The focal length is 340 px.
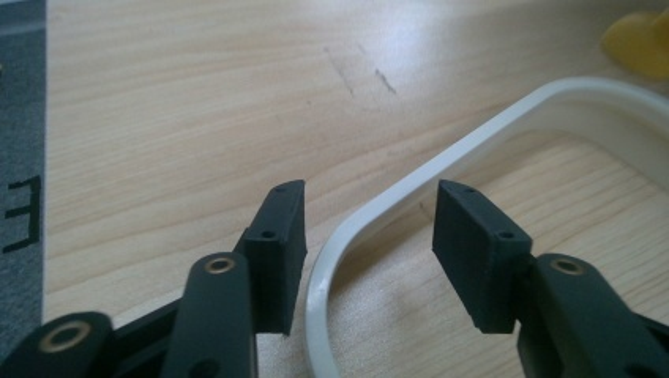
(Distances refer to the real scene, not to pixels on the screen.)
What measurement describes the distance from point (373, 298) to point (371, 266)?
1.2cm

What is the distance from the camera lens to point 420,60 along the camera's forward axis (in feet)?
0.665

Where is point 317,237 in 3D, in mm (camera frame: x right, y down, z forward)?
(-7, 19, 139)

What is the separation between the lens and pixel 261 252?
7.4cm

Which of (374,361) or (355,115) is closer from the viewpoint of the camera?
(374,361)

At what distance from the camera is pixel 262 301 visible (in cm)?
7.7

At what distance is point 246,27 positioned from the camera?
0.701 feet

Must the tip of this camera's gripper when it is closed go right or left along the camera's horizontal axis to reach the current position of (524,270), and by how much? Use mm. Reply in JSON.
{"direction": "right", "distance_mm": 30}

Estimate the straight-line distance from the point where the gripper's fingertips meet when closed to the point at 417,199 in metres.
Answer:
0.036

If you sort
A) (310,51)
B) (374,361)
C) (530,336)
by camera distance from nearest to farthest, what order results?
1. (530,336)
2. (374,361)
3. (310,51)

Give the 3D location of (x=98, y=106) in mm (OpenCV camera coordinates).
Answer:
(-120, -42, 172)

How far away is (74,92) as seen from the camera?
0.177 meters

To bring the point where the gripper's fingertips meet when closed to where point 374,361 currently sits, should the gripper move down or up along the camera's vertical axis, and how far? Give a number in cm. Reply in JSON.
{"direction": "down", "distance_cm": 5.1}

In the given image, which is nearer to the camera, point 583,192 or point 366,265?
point 366,265

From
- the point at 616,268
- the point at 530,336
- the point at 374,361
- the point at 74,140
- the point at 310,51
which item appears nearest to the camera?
the point at 530,336

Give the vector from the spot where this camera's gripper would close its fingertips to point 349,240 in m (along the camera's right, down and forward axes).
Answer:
(-0.005, 0.011, 0.007)

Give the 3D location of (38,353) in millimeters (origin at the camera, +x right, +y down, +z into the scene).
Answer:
(-44, 24, 50)

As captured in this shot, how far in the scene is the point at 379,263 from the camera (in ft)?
0.439

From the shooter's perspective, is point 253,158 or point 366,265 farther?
point 253,158

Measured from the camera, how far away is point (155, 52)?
7.75 inches

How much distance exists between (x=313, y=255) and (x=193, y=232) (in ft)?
0.163

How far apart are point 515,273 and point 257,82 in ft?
0.521

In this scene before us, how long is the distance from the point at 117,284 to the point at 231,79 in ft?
0.380

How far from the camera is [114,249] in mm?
132

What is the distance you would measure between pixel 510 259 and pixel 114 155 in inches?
6.49

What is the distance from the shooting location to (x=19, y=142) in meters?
0.884

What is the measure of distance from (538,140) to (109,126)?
212 mm
